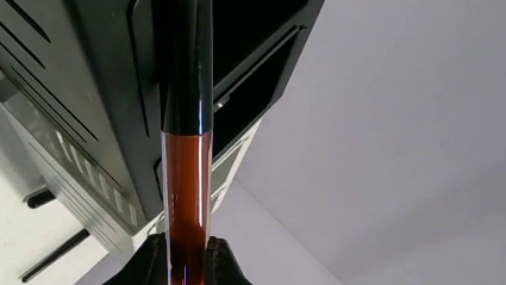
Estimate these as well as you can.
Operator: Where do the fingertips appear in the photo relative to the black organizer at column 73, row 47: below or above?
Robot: below
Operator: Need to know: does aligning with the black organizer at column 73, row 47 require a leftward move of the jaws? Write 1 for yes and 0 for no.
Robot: 1
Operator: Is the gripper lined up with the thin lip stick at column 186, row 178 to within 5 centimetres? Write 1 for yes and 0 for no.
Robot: 1
